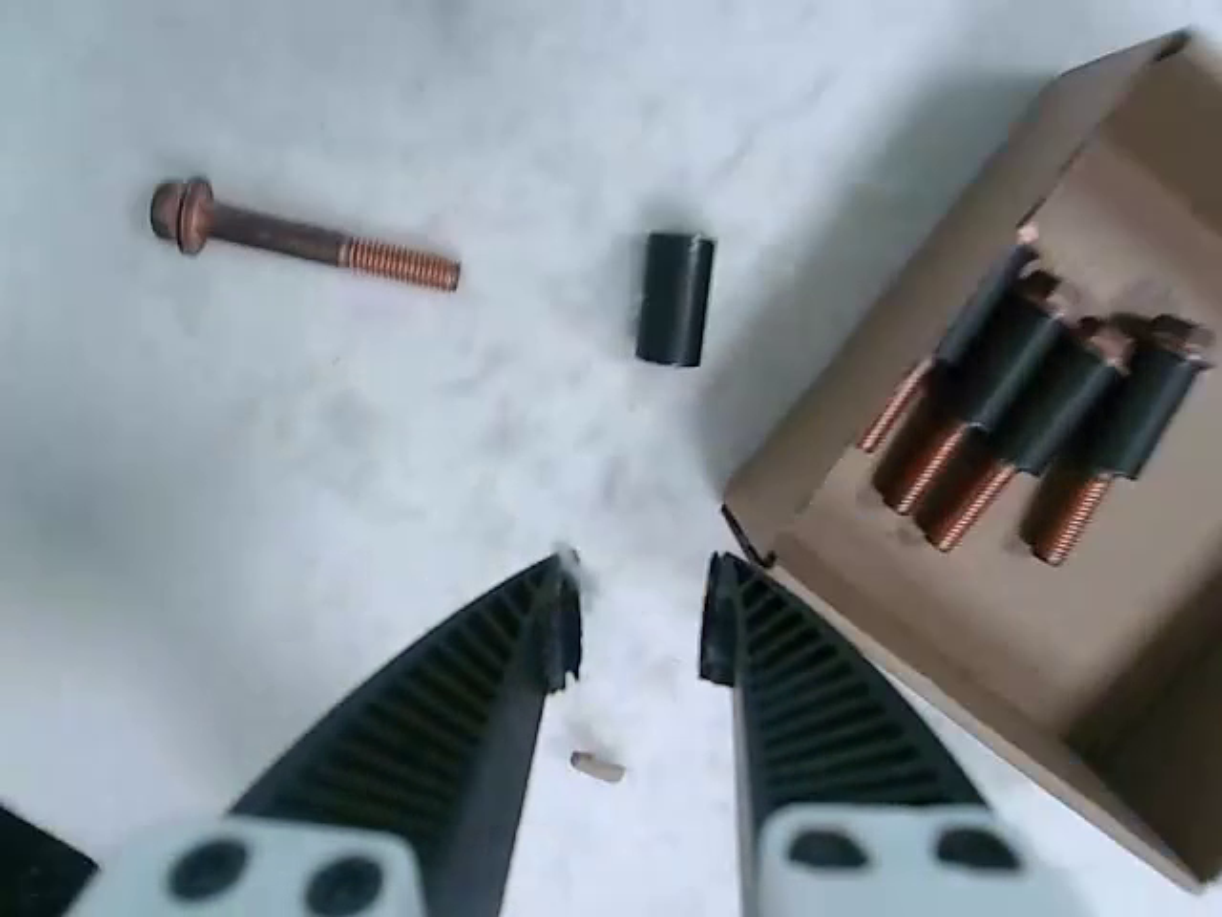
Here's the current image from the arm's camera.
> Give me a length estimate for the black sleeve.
33 mm
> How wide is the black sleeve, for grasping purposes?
17 mm
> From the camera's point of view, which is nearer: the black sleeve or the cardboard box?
the black sleeve
